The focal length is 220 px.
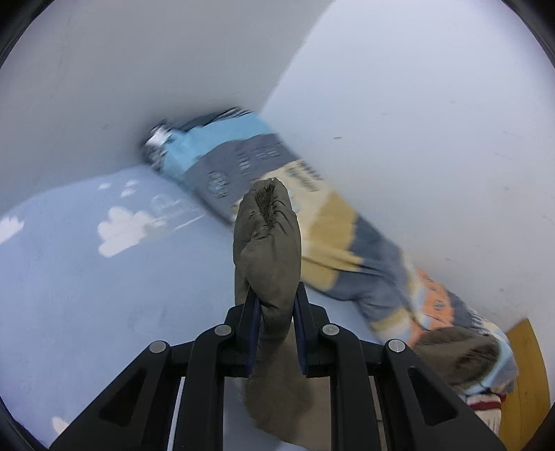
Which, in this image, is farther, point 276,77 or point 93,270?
point 276,77

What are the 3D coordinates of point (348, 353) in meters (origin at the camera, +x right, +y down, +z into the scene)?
(0.024, 0.042, 0.060)

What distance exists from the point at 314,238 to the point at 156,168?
0.455 m

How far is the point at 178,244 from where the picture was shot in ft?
1.290

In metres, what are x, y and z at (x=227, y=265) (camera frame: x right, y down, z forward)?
(-0.099, 0.080, 0.420)

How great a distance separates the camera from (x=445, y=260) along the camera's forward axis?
2.389 ft

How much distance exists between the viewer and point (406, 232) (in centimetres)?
79.1

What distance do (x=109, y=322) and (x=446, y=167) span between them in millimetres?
1054

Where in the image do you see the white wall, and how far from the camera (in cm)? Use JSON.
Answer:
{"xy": [419, 103], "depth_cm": 59.3}

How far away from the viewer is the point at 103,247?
0.290 metres

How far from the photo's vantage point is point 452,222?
2.213 feet

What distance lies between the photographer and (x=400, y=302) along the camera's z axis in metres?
0.439

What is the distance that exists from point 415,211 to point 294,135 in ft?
1.985

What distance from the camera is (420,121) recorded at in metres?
0.618

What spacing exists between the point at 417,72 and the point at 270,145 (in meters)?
0.670

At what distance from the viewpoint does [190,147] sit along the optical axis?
0.472 metres

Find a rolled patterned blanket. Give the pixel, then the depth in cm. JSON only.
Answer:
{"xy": [331, 236], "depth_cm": 49.6}

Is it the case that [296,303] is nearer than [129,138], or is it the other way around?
[296,303]

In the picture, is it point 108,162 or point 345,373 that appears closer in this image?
point 345,373
